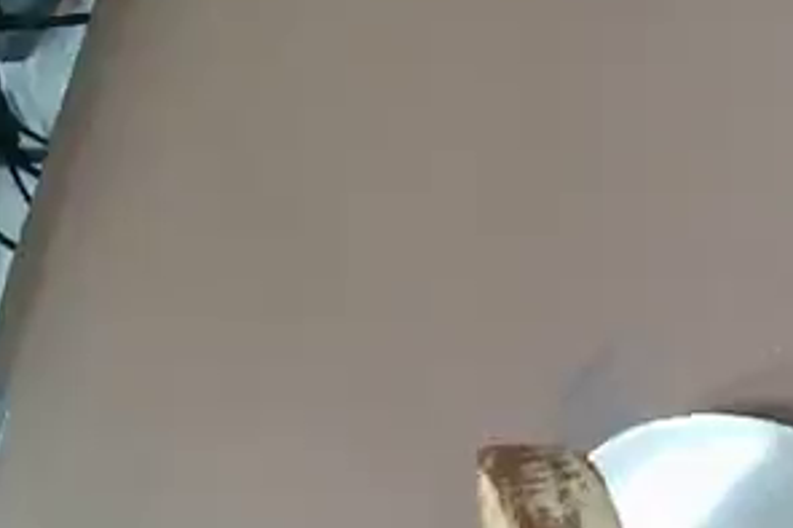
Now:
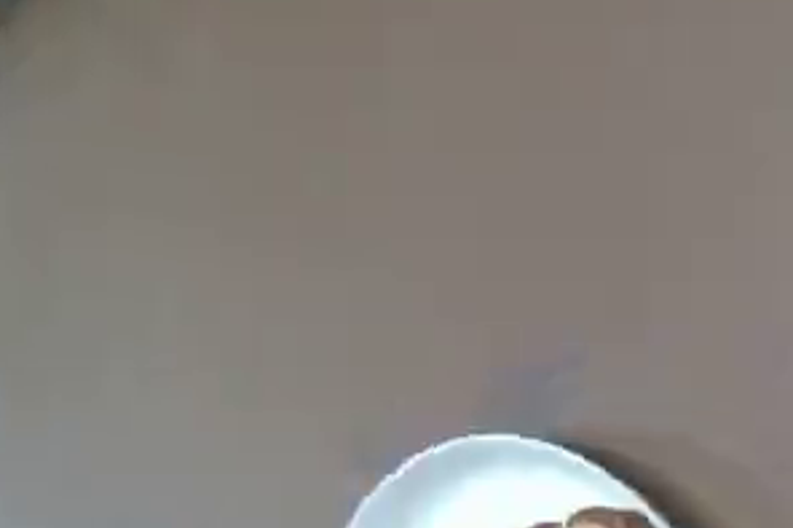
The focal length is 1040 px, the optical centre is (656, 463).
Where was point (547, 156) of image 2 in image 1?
[516, 158]
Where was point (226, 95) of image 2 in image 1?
[229, 252]
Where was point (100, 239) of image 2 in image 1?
[180, 436]
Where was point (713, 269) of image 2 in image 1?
[710, 183]
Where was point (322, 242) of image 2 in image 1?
[357, 342]
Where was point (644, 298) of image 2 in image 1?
[657, 246]
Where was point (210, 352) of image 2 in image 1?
[305, 492]
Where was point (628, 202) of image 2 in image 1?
[605, 161]
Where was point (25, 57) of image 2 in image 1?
[64, 307]
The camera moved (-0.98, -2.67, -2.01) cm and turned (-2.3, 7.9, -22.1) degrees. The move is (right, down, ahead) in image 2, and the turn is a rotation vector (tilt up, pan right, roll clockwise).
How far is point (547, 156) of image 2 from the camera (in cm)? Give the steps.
Match in image 1: (516, 158)
Lens distortion: small
Corrected for the turn = (516, 158) rotated by (2.3, -7.9, 22.1) degrees = (506, 47)
Parallax in y = 47 − 156 = -109 px
Pixels from centre = 47 − 463 = -416 px
Depth = (focal length × move down − pixels from centre × move ahead) / parallax = (1040 × (-2.67) − (-416) × (-2.01)) / (-109) = (-2776.8 − 836.16) / (-109) = -3612.96 / (-109) = 33.1 cm
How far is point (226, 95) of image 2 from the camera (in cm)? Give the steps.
Match in image 1: (229, 252)
Lens distortion: small
Corrected for the turn = (229, 252) rotated by (2.3, -7.9, 22.1) degrees = (179, 9)
Parallax in y = 9 − 95 = -86 px
Pixels from centre = 9 − 463 = -454 px
Depth = (focal length × move down − pixels from centre × move ahead) / parallax = (1040 × (-2.67) − (-454) × (-2.01)) / (-86) = (-2776.8 − 912.54) / (-86) = -3689.34 / (-86) = 42.9 cm
